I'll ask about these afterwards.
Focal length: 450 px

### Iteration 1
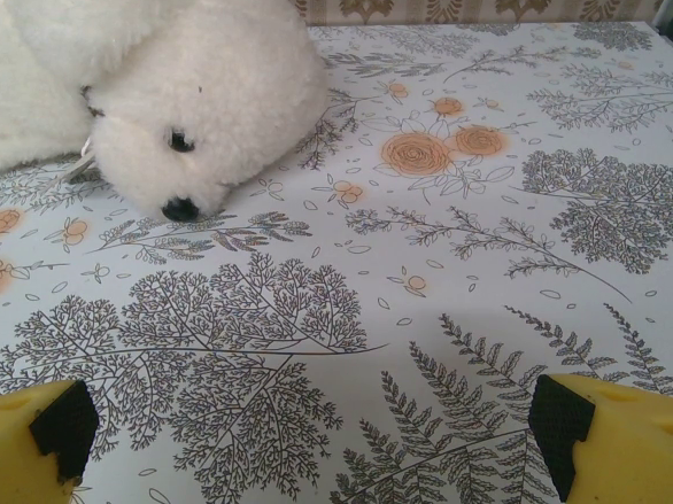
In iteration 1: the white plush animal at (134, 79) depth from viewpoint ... 18 centimeters.

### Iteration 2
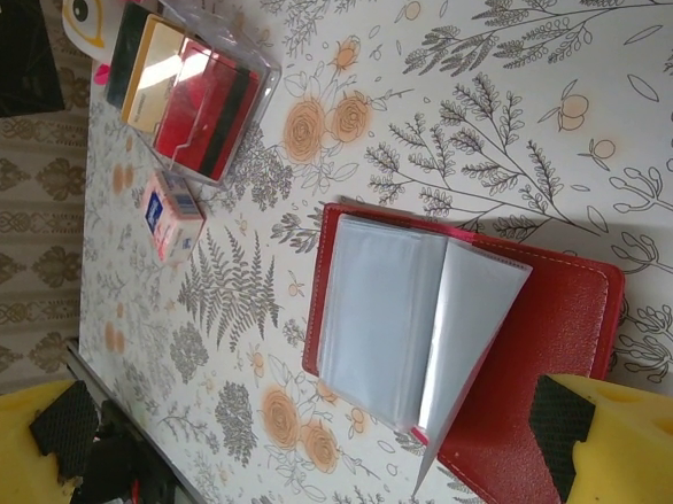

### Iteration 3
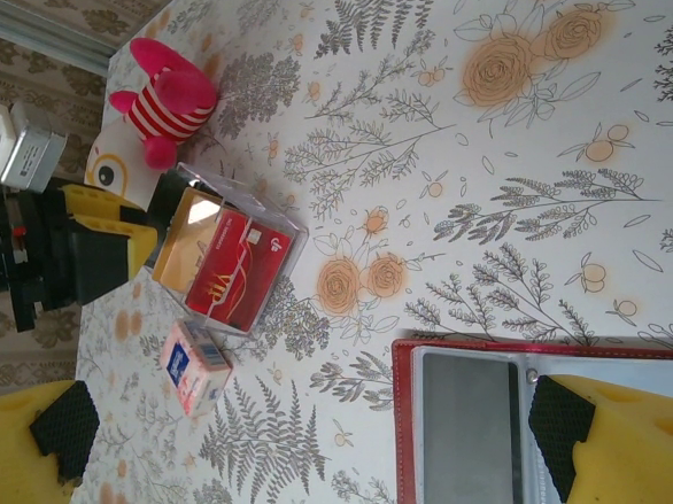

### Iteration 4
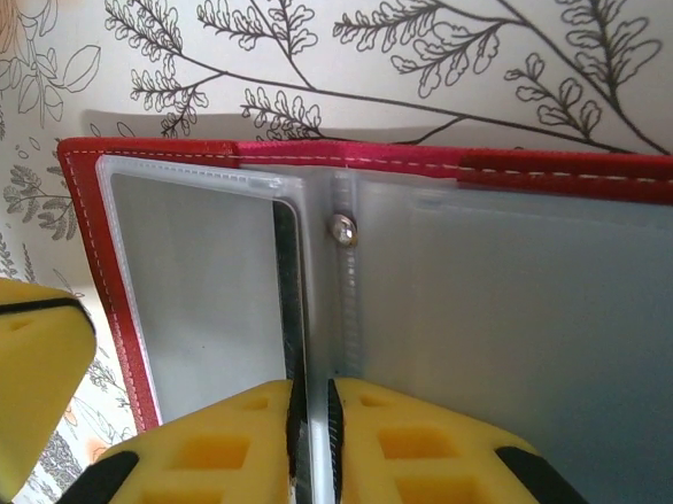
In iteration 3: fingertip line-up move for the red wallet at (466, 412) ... 8 centimeters right, 12 centimeters down.
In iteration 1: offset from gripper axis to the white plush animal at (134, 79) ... 7 centimeters left, 5 centimeters up.
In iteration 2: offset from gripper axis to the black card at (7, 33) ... 20 centimeters left, 6 centimeters up.
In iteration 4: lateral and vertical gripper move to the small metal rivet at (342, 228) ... 0 centimeters right, 4 centimeters up.
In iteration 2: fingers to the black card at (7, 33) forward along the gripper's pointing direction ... 25 centimeters.
